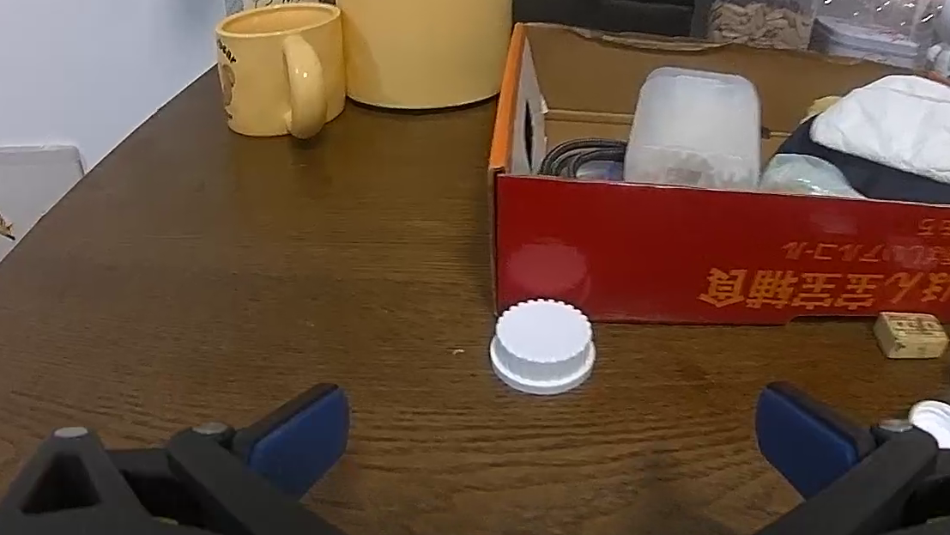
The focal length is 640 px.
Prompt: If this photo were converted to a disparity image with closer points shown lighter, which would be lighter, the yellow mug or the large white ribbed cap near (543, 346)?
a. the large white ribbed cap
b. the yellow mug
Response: a

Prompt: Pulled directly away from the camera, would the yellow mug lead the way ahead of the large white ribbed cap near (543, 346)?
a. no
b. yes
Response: b

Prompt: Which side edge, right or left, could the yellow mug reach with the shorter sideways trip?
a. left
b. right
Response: a

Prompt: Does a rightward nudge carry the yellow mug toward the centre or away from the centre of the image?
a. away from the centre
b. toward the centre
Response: b

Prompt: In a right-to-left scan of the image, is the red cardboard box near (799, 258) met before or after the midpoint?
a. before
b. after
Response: a

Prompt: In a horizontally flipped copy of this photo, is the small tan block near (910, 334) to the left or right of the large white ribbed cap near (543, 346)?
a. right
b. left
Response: b

